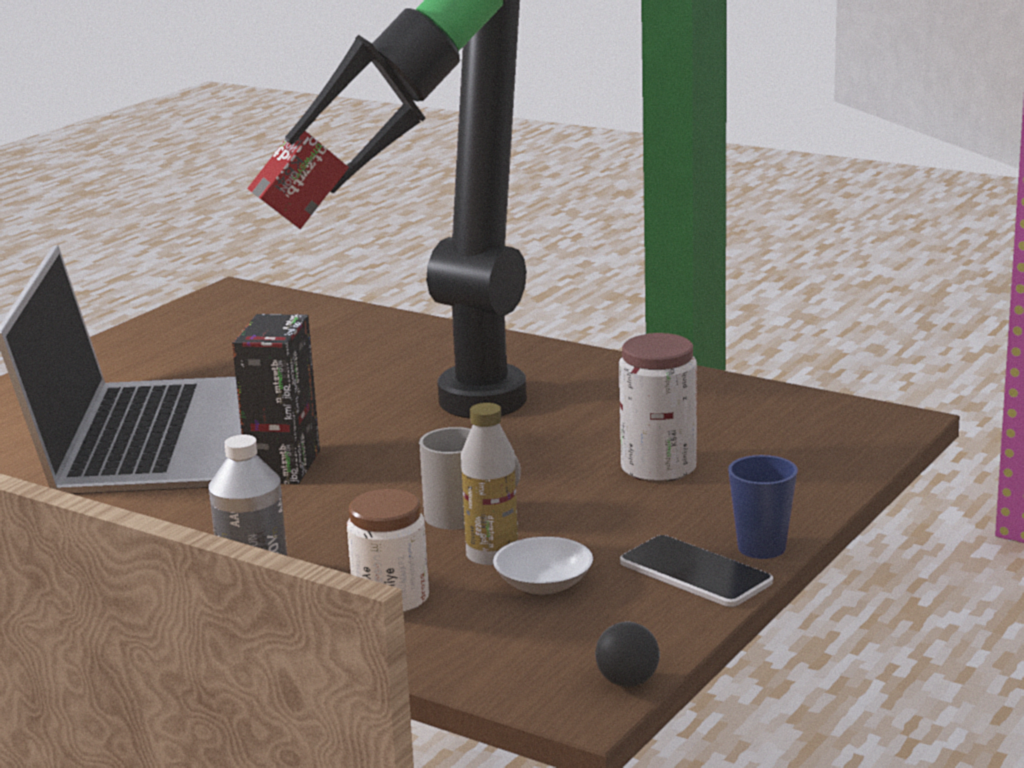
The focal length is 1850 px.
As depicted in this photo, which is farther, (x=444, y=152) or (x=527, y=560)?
(x=444, y=152)

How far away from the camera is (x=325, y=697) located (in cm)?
126.1

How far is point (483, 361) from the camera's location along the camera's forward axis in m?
2.19

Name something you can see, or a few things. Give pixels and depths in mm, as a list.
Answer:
- cup (762, 503): 1812 mm
- jar (658, 407): 1978 mm

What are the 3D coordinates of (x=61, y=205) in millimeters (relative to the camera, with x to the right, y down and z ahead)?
(-1527, -605, 6279)

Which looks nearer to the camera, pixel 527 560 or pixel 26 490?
pixel 26 490

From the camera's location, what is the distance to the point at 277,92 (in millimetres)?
7734

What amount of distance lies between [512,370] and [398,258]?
3385 millimetres

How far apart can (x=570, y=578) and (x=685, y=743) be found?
1419mm

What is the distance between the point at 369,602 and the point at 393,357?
1.21 m

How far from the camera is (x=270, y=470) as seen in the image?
1.81 meters

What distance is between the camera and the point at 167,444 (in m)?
2.13

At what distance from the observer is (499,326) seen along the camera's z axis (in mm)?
2191

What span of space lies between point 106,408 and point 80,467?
0.565 ft

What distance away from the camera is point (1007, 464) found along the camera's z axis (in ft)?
12.07

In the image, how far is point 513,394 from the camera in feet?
7.23

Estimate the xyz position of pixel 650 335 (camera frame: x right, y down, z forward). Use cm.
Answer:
(15.1, -5.3, 202.3)

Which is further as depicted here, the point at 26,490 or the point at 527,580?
the point at 527,580
